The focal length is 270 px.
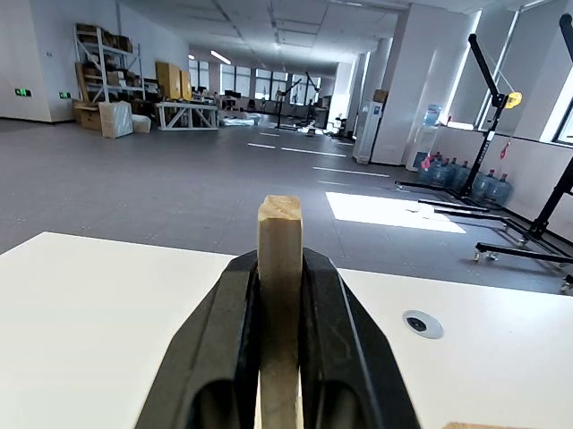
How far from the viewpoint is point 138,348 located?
0.328 meters

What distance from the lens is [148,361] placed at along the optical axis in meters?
0.313

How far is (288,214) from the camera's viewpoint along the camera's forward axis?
73 mm

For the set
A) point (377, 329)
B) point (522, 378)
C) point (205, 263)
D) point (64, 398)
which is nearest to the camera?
point (377, 329)

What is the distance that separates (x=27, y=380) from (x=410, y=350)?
448mm

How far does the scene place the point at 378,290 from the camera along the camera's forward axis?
48.7cm

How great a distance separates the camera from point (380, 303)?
0.457m

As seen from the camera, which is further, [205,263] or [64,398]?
[205,263]

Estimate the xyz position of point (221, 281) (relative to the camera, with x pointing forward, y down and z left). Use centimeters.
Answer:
(7.3, 1.3, 1.8)

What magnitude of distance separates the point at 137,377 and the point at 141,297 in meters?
0.136

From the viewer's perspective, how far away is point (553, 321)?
464mm

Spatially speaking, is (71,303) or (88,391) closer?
(88,391)

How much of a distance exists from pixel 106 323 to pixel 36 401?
0.352 ft

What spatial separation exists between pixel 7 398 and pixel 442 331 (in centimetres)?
53.3

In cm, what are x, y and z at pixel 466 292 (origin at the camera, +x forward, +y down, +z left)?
(51.3, 11.1, -33.9)

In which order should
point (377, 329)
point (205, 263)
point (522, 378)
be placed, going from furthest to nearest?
point (205, 263)
point (522, 378)
point (377, 329)

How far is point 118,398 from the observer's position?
27.4 cm

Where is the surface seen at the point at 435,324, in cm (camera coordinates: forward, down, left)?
(42.5, 14.2, -23.2)

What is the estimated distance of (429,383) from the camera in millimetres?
331

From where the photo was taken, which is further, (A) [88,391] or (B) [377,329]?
(A) [88,391]

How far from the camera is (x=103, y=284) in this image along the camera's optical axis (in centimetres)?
41.8

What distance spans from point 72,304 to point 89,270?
0.265 ft

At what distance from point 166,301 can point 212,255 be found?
0.453ft
